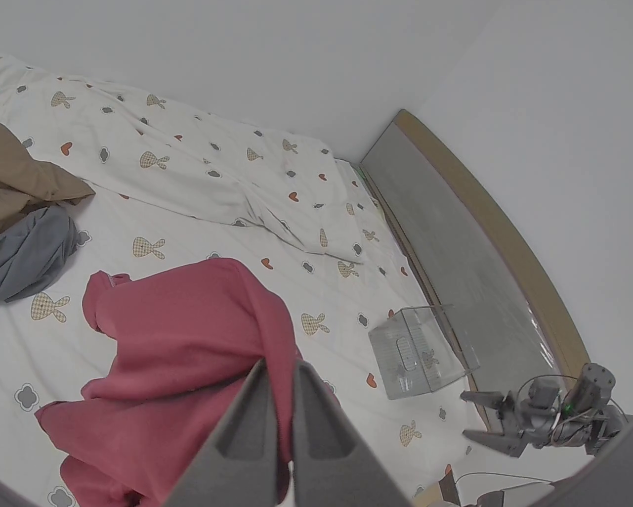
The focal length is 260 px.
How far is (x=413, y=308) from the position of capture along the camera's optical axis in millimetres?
700

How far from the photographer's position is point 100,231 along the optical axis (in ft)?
1.570

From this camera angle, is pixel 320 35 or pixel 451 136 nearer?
pixel 320 35

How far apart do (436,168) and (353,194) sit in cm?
40.6

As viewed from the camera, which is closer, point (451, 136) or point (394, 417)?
point (394, 417)

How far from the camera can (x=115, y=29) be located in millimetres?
519

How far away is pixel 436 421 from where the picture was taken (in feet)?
2.285

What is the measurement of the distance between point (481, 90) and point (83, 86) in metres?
1.717

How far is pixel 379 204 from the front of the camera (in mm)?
1329

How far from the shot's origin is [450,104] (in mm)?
1135

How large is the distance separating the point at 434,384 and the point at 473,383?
0.218 m

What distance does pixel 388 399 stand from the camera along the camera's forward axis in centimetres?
66.2

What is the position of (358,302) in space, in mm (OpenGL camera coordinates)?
(133, -156, -818)

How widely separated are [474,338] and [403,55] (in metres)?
1.244

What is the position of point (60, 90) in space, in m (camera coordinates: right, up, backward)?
(-0.832, 0.526, -0.480)

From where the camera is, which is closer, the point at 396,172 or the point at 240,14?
the point at 240,14

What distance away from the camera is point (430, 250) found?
108.7 cm

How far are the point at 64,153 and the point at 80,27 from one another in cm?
51.5

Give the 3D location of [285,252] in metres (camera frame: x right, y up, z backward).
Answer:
(-0.092, 0.002, -0.776)

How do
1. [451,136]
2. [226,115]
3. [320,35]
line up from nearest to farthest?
[320,35]
[226,115]
[451,136]

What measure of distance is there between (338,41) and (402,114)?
0.563 m

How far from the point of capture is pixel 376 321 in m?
0.812

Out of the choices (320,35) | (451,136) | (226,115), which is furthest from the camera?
(451,136)
